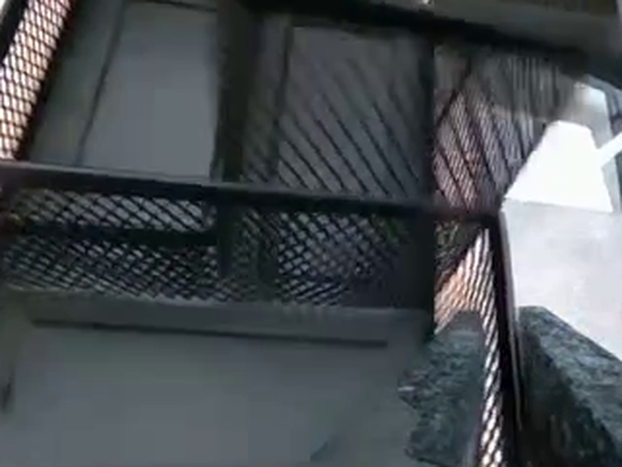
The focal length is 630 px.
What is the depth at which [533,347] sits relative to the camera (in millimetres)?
87

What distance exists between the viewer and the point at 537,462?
8.8 cm

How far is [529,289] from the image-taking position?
1300mm

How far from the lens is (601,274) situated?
4.539ft

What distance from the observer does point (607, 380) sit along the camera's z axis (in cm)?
7.1

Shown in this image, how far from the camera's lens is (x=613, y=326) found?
1.323 metres

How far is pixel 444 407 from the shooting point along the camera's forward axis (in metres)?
0.068

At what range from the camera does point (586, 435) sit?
0.067m
